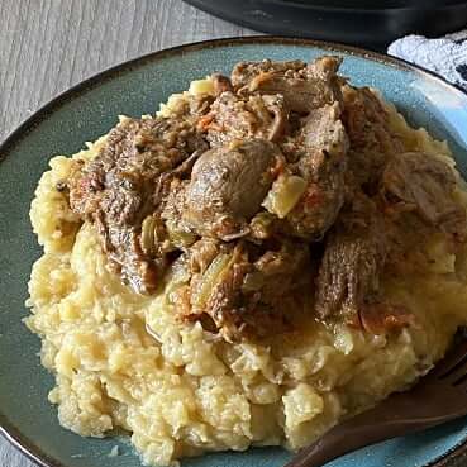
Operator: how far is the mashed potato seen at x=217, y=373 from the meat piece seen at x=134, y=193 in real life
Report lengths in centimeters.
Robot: 7.4 centimetres
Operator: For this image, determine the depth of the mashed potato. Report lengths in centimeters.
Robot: 59.0 centimetres
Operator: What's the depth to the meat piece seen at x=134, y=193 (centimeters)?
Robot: 60.8 centimetres
